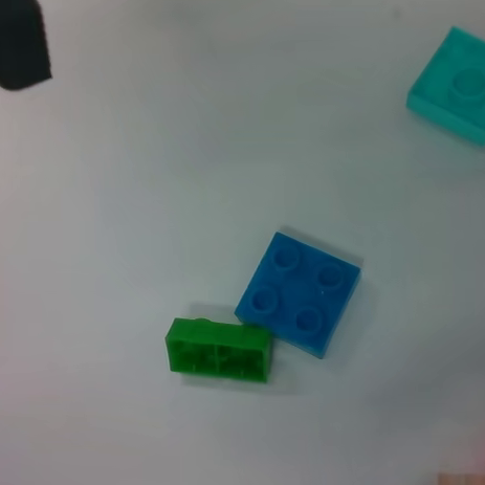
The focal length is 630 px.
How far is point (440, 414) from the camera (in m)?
0.195
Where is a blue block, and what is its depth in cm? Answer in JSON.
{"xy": [301, 287], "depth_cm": 20.0}
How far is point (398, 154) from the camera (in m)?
0.224
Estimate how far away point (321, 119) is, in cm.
23.0
